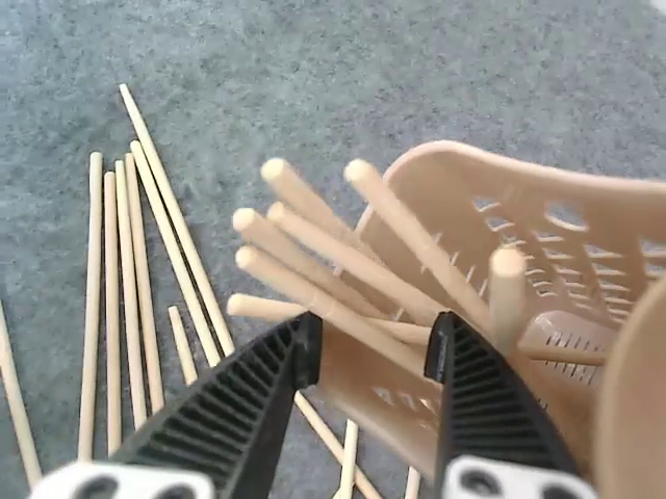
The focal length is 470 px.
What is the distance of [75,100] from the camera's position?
0.828 feet

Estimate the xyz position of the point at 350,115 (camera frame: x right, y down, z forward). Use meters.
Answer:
(0.004, -0.077, 0.269)

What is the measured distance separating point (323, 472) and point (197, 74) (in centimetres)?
22.0

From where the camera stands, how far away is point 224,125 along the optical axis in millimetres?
258

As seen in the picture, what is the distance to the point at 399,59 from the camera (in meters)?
0.282

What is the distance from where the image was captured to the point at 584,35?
0.992ft

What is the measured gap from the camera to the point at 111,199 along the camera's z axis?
239mm

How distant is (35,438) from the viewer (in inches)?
8.23

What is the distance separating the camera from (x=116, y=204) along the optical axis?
9.40 inches

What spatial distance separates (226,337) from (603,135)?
0.247m

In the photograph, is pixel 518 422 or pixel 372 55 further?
pixel 372 55

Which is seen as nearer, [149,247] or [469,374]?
[469,374]

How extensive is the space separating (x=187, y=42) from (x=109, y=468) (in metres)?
0.253

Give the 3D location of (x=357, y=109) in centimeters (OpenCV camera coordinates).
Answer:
(0.8, -8.1, 27.0)

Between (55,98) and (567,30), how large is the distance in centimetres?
30.8

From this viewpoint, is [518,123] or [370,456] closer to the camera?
[370,456]

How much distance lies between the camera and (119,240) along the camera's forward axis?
0.771 ft

